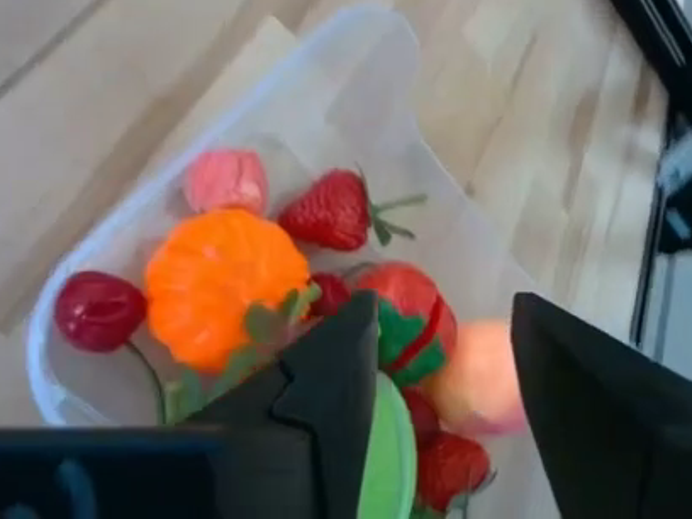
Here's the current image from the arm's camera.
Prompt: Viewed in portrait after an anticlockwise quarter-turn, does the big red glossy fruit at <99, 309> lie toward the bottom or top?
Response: Bottom

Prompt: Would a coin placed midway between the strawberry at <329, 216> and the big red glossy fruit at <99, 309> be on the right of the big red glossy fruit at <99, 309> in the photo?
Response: Yes

